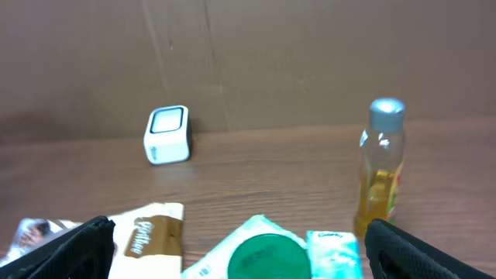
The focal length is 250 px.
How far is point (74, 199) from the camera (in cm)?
46.4
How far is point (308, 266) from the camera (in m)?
0.181
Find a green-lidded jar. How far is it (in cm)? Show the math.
Position in the image: (269, 256)
Opposite edges: (232, 256), (307, 256)
Apparent size = 307 − 232 = 75 px
Physical size ≈ 5.8 cm
Depth = focal length × physical size / apparent size = 250 × 5.8 / 75 = 19.3 cm
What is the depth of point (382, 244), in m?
0.084
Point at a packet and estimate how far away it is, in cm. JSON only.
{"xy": [333, 246], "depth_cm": 26.5}
